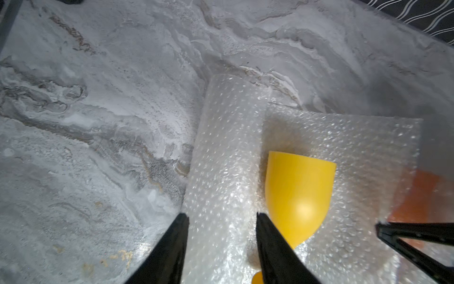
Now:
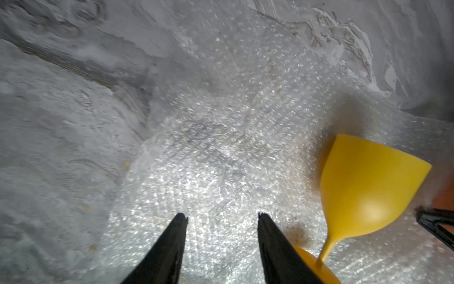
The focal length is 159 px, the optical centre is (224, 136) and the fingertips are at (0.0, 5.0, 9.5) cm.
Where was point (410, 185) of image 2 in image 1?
[323, 185]
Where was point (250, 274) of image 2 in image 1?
out of view
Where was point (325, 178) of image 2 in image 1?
[267, 193]
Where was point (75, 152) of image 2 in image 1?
[55, 197]
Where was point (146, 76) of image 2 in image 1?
[115, 130]
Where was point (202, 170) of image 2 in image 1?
[164, 200]
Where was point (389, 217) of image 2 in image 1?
[318, 216]
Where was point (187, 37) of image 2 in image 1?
[145, 99]
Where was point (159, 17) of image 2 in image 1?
[124, 89]
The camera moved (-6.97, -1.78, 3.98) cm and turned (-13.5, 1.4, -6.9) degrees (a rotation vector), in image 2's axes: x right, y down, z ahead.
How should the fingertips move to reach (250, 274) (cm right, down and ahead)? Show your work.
Same point in image 1: out of view, so can't triangulate
Depth ≈ 23.1 cm
Right of the camera ≈ 3.8 cm
Down from the camera ≈ 18.9 cm
From the fingertips = (right, down, depth) − fingertips = (3.8, 18.9, 23.1) − (0.0, 5.0, 9.5) = (3.8, 13.9, 13.6) cm
Between the fingers? no
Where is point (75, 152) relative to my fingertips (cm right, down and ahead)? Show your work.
Same point in image 1: (55, 197)
Lens distortion: small
Corrected for the turn = (55, 197) rotated by (13.5, -1.4, 6.9) degrees = (51, 138)
Shift in x = 51 − 75 = -24 px
Pixels from centre = 51 − 224 = -173 px
Depth = (focal length × move right − pixels from centre × move ahead) ÷ shift = (159 × (-6.97) − (-173) × 3.98) ÷ (-24) = (-1108.23 − (-688.54)) ÷ (-24) = -419.69 ÷ (-24) = 17.5 cm
Right of the camera = (x − centre x) × depth ÷ focal length = (75 − 224) × 17.5 ÷ 159 = -16.4 cm
Down from the camera = (y − centre y) × depth ÷ focal length = (152 − 136) × 17.5 ÷ 159 = 1.8 cm
From the fingertips = (right, down, depth) − fingertips = (-16.4, 1.8, 17.5) − (0.0, 5.0, 9.5) = (-16.4, -3.2, 8.0) cm
Between the fingers? no
